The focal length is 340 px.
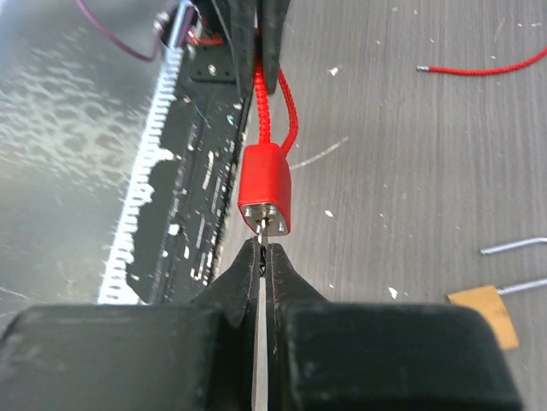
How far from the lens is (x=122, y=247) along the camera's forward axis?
0.405 m

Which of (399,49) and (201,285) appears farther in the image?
(399,49)

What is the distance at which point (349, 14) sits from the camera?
45.2 cm

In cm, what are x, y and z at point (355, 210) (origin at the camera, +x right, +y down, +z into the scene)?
(9.7, 0.1, 37.5)

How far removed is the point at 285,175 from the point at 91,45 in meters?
0.512

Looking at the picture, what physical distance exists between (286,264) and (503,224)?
33.1 centimetres

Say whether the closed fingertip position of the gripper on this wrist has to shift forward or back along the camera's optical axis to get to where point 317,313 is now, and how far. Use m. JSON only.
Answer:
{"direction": "back", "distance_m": 0.115}

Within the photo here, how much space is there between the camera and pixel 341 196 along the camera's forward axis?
0.382 m

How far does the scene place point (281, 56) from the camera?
17.71 inches

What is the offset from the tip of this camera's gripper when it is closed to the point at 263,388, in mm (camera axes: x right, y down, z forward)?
(-3, 163, 188)

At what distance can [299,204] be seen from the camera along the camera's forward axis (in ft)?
1.272

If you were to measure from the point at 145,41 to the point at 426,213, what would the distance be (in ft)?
1.486

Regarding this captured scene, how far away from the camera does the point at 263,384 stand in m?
0.338

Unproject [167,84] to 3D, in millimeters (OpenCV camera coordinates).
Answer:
(-141, -173, 464)

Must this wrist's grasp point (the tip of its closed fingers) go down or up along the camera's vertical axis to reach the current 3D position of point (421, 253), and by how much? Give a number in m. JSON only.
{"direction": "down", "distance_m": 0.029}

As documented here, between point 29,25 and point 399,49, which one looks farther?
point 29,25

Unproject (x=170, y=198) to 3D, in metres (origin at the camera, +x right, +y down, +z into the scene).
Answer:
(-0.121, -0.014, 0.414)

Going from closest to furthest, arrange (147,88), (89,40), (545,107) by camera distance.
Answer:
1. (545,107)
2. (147,88)
3. (89,40)

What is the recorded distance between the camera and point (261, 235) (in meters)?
0.142

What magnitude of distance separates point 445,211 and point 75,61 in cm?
55.3

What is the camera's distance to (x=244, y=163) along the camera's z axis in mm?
145

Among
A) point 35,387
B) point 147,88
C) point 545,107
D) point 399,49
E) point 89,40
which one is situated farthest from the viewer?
point 89,40

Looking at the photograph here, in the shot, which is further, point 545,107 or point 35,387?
point 545,107

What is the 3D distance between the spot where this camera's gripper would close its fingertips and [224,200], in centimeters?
26.2

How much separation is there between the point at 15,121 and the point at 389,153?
52.5 centimetres

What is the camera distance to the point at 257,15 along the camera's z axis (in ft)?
0.493

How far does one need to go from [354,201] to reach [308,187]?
5.4 cm
